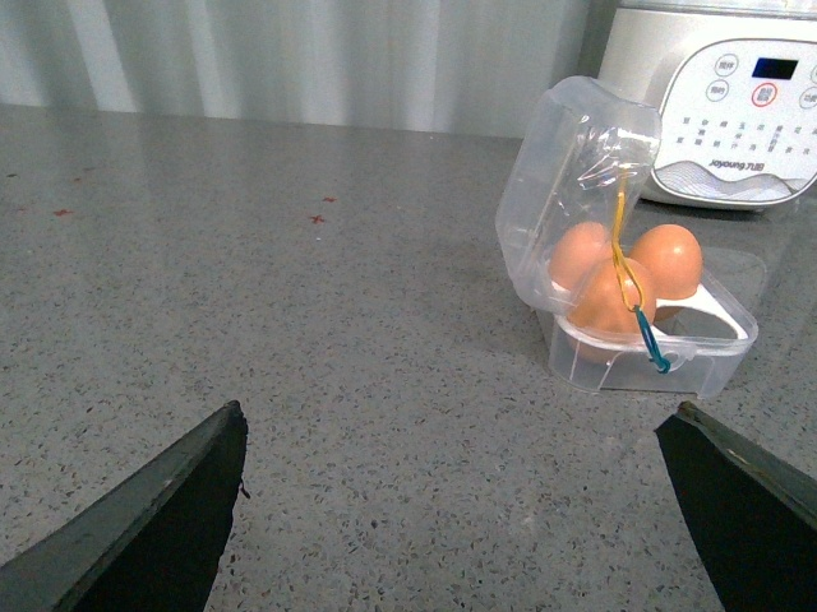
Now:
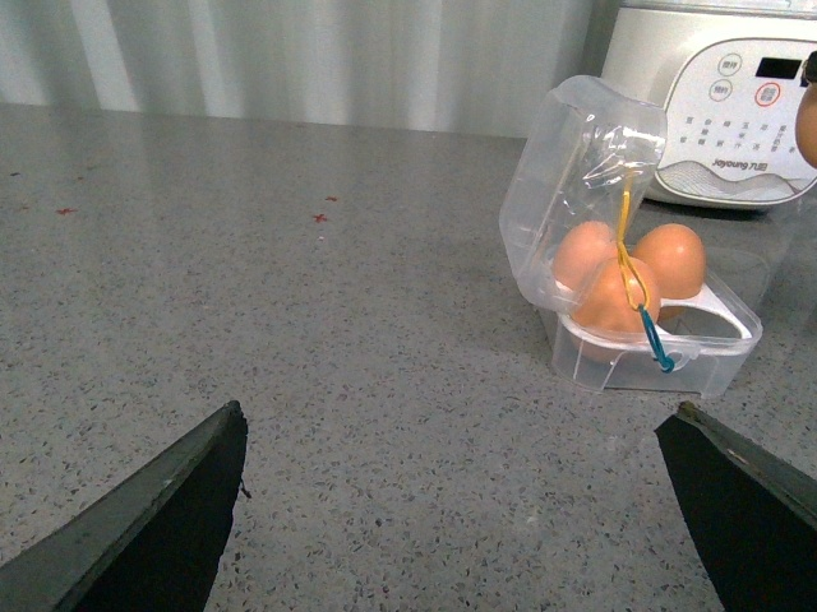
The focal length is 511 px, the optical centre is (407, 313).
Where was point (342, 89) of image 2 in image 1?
[340, 90]
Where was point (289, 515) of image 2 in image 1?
[284, 517]
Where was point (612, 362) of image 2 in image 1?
[608, 363]
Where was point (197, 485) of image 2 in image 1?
on the gripper
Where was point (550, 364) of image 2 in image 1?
[547, 364]
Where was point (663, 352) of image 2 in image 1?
[659, 353]
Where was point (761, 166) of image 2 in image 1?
[758, 166]
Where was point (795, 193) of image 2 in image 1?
[792, 193]
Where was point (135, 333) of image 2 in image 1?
[132, 335]
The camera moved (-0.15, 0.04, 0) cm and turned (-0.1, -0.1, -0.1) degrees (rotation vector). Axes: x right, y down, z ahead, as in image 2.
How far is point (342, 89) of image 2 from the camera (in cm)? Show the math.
In image 1: (340, 90)
Lens distortion: small
Corrected for the turn = (340, 90) rotated by (0.1, 0.1, 0.1) degrees = (341, 89)
Disparity in x = 341 − 342 = -1 px, too small to triangulate
Depth by eye ≈ 71.3 cm
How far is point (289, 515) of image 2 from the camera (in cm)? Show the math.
In image 1: (284, 517)
Lens distortion: small
Corrected for the turn = (284, 517) rotated by (0.1, 0.1, 0.1) degrees = (285, 516)
Disparity in x = 285 − 289 = -4 px, too small to triangulate
Depth by eye ≈ 19.2 cm
